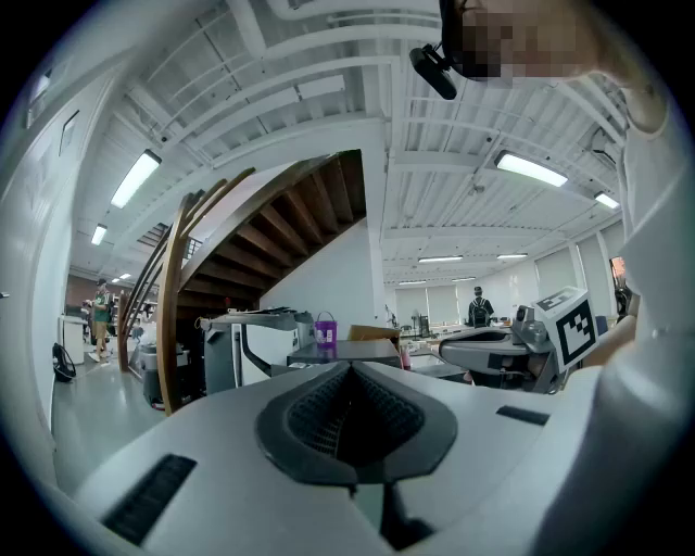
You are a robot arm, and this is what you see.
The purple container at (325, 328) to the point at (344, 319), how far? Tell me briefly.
114 centimetres or so.

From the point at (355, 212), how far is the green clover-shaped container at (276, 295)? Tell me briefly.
This photo doesn't show any green clover-shaped container.

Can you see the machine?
yep

